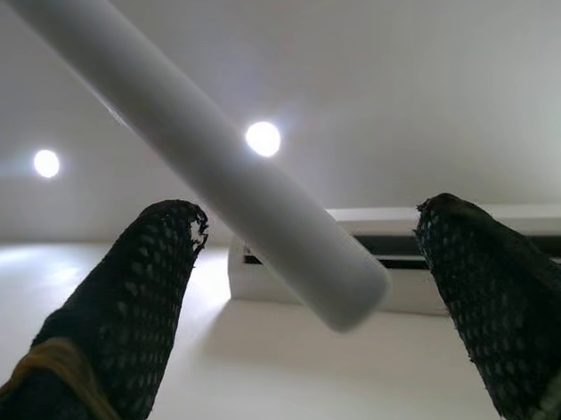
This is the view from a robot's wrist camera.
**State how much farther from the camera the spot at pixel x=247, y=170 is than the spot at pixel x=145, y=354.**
1.1 inches

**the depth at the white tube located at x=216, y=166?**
3.6 inches

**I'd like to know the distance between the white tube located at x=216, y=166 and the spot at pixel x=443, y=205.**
2.2 inches

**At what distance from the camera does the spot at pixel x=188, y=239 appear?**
3.3 inches

